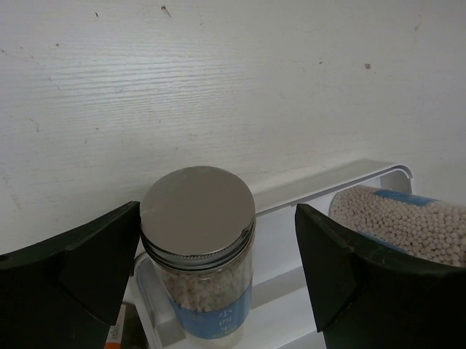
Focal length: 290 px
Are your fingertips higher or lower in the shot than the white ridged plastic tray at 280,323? In the shot, the fingertips appear higher than the white ridged plastic tray at 280,323.
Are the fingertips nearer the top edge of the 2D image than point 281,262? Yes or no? Yes.
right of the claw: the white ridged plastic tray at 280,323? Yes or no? Yes
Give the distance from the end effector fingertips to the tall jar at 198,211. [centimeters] About 1.7 centimeters from the tall jar at 198,211.
